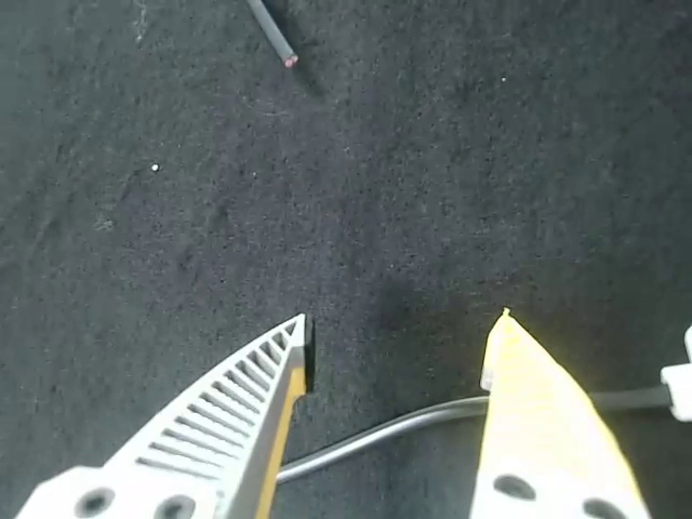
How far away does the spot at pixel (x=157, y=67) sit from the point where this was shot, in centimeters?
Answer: 16.6 centimeters, roughly.
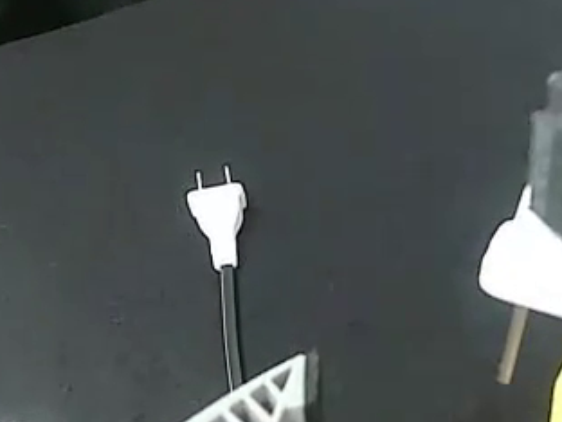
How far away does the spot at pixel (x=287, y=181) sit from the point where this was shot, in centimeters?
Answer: 37.7 centimeters, roughly.
